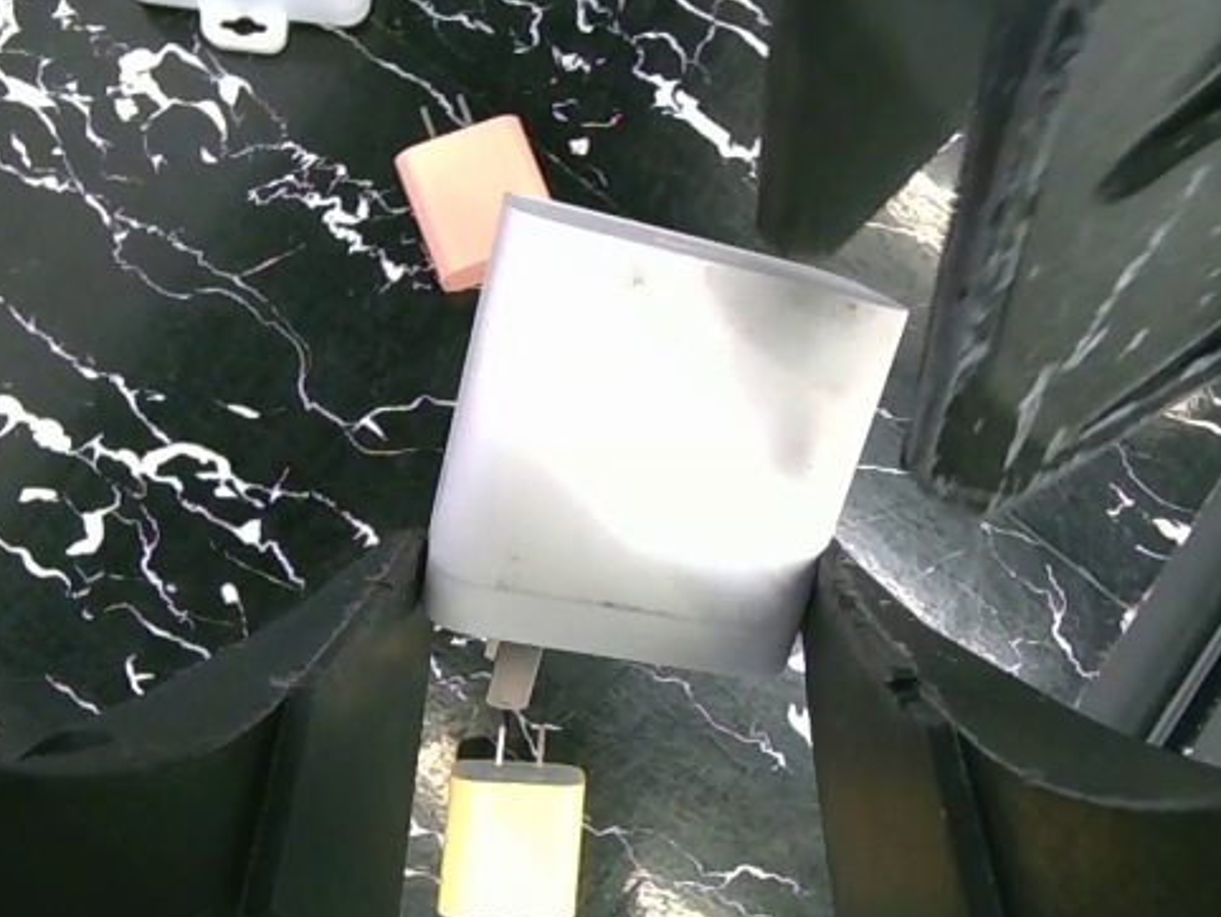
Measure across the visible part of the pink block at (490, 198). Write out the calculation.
Real size ≈ 4.1 cm
Endpoints: (418, 225), (541, 180)
Size in pixels = √((541 - 418)² + (225 - 180)²) = 131 px
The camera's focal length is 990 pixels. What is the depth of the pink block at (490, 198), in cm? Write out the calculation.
Distance from the camera = focal length · real size / size in pixels = 990 · 4.1 / 131 = 31.0 cm
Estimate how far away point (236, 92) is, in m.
0.327
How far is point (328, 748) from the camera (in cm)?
8.8
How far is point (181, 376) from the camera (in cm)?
32.1
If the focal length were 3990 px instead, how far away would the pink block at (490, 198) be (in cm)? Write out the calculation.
Distance from the camera = focal length · real size / size in pixels = 3990 · 4.1 / 131 = 124.9 cm
